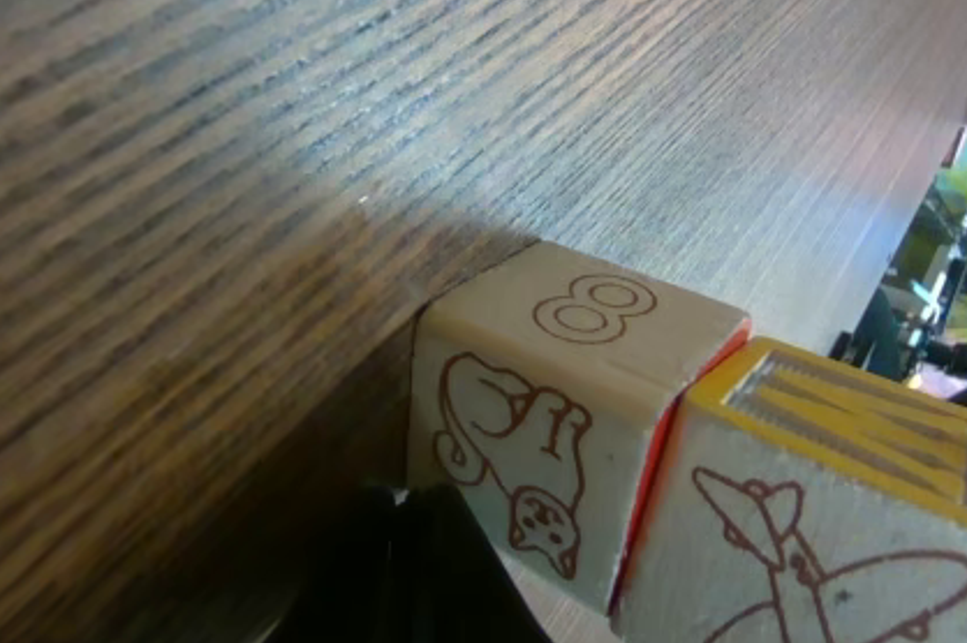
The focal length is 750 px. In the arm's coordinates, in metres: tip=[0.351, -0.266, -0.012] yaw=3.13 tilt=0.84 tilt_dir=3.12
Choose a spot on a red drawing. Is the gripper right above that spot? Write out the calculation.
Red drawing: pixel (514, 424)
Going straight down, the gripper lands at: (380, 505)
Error right in the picture: about 0.008 m
Error up in the picture: about 0.016 m
Picture right, in the arm's axes = (cos(yaw), sin(yaw)) = (cos(3.13), sin(3.13)) = (-1.000, 0.012)
Picture up, in the arm's axes = (-sin(yaw), cos(yaw)) = (-0.012, -1.000)
Move = error right * picture right + error up * picture up = 0.008 * (-1.000, 0.012) + 0.016 * (-0.012, -1.000) = (-0.008, -0.016) m
Goal = tip + move = (0.351, -0.266) + (-0.008, -0.016) = (0.343, -0.282) m
Length of the move = sqrt((-0.008)^2 + (-0.016)^2) = 0.018 m
Lined up (within 0.02 m)? 0.018 < 0.02, so yes
